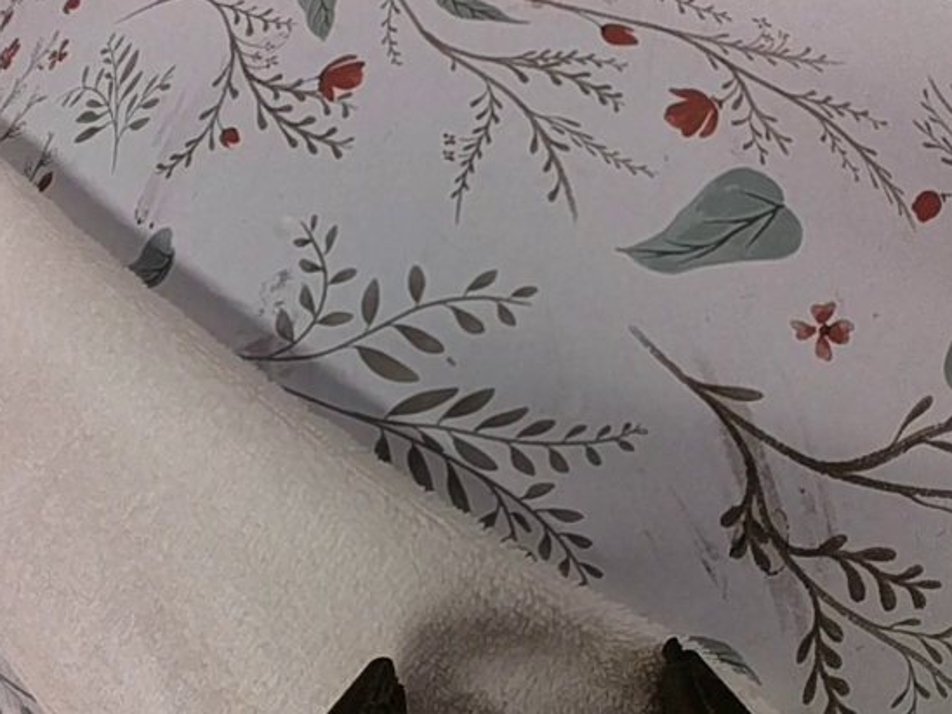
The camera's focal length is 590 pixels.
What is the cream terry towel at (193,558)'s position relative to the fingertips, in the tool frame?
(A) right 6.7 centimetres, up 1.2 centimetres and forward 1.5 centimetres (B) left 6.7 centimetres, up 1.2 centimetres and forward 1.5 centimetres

B

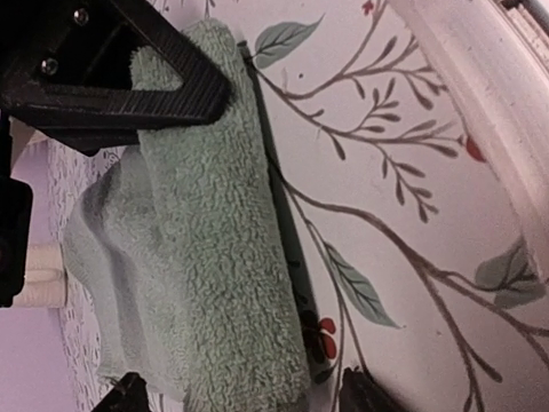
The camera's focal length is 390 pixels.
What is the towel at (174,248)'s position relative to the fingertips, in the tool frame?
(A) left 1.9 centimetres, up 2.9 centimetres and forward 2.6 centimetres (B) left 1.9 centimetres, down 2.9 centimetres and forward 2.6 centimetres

A

